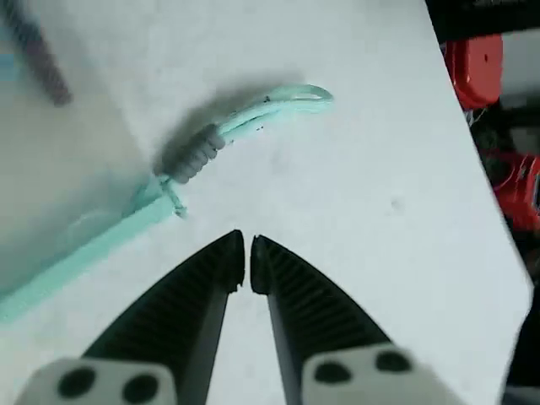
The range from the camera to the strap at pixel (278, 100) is 25.7cm.
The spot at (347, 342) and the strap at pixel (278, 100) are 19.9cm apart.
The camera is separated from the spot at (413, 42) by 36.5cm.
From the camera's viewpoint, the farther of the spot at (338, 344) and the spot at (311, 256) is the spot at (311, 256).
